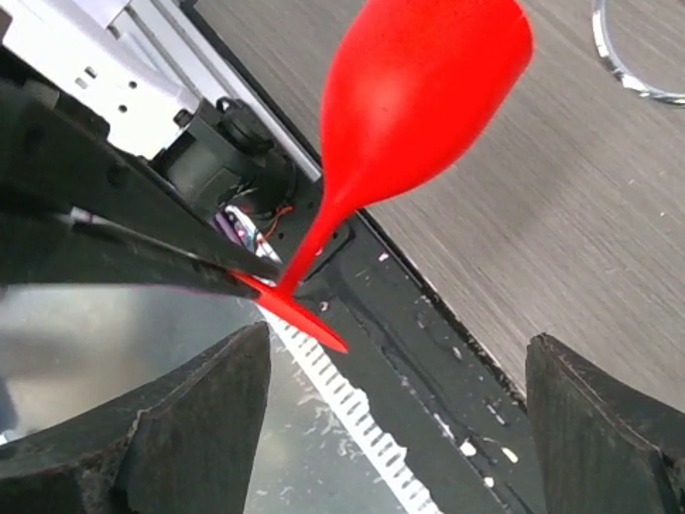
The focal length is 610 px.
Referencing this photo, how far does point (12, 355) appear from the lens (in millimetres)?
719

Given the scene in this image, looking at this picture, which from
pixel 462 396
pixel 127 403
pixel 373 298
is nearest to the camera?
pixel 127 403

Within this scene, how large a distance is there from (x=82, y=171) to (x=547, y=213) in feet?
1.27

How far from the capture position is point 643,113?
464mm

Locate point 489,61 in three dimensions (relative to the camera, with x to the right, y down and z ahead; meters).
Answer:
(0.064, -0.085, 0.263)

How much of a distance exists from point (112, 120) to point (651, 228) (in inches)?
15.97

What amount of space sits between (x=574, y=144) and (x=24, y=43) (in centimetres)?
40.4

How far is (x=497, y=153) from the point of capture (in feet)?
1.68

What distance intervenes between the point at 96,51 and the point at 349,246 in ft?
0.81

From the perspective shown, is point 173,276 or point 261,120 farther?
point 261,120

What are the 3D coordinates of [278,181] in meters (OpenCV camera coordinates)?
(-0.055, -0.068, 0.562)

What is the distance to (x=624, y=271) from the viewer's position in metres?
0.45

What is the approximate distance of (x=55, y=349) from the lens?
2.273 ft

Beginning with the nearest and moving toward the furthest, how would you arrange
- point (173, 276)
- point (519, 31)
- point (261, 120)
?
1. point (173, 276)
2. point (519, 31)
3. point (261, 120)

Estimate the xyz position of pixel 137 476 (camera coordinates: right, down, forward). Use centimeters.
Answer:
(-2.6, 2.8, 8.1)

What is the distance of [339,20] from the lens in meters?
0.61

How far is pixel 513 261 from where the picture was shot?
1.606 ft

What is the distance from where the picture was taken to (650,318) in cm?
43.6

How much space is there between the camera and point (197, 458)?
10.2 cm

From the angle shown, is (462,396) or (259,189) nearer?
(462,396)

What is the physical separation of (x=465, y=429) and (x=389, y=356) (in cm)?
8.9

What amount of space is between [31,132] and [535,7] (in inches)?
18.56

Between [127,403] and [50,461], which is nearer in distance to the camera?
[50,461]
